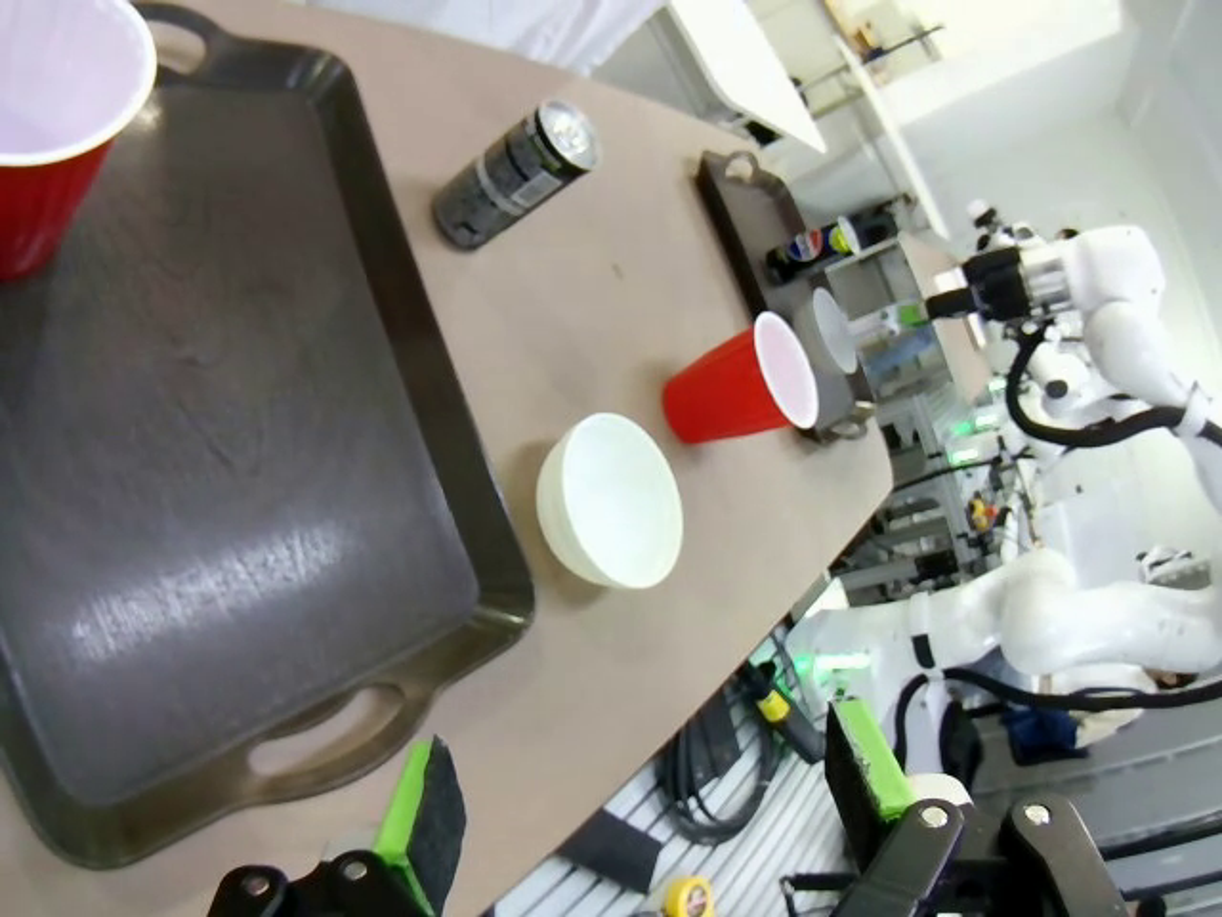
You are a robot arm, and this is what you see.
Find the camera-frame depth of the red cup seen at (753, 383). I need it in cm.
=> Around 51.8 cm
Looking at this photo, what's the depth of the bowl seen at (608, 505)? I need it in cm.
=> Around 42.9 cm
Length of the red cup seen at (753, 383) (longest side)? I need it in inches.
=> Around 5.0 in
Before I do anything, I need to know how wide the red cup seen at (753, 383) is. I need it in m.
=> Around 0.078 m
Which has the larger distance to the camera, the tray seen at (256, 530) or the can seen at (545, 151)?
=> The can
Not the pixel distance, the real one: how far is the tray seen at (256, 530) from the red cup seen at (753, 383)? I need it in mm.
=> Around 367 mm
